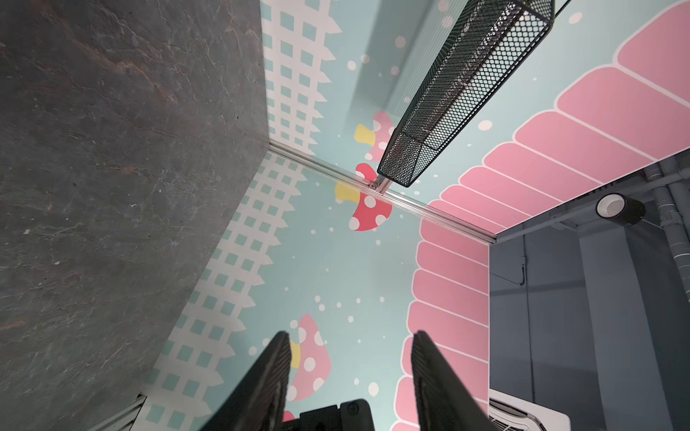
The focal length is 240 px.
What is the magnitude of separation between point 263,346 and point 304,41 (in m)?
0.731

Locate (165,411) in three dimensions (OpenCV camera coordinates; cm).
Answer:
(-43.5, 44.8, 56.8)

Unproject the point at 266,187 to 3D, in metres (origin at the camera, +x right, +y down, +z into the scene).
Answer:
(-0.289, -0.068, 0.838)

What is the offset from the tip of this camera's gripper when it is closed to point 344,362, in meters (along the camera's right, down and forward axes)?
(-0.014, 0.367, 0.600)

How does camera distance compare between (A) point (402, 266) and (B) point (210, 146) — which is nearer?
(B) point (210, 146)

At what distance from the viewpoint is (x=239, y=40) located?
433 millimetres

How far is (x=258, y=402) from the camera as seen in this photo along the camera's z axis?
64 millimetres

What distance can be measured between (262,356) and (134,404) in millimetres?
730

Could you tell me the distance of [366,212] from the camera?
0.900m

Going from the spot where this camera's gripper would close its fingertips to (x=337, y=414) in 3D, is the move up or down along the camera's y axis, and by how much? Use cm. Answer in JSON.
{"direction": "down", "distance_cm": 7.9}

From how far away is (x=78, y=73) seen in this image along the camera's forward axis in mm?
213

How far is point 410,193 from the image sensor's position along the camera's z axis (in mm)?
914

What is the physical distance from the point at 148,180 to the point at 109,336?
0.794 feet

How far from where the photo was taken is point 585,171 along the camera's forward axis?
626 mm

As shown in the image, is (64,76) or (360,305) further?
(360,305)

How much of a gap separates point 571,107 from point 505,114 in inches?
4.68

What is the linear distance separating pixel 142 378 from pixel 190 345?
10.6 cm

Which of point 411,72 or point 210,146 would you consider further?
point 411,72

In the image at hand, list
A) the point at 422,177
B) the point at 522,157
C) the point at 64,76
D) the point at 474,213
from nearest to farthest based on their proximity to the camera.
1. the point at 64,76
2. the point at 522,157
3. the point at 422,177
4. the point at 474,213

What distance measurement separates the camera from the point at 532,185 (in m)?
0.719

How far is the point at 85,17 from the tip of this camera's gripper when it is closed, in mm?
319

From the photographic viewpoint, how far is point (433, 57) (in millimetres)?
502

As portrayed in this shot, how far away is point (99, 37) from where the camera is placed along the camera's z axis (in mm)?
219

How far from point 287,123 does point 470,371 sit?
950mm

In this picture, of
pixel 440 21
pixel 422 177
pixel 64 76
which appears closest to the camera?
pixel 64 76

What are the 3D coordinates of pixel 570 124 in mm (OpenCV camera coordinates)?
(496, -176, 539)

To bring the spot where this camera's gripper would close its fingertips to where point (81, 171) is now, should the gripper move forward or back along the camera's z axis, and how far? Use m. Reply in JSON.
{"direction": "forward", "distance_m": 0.150}
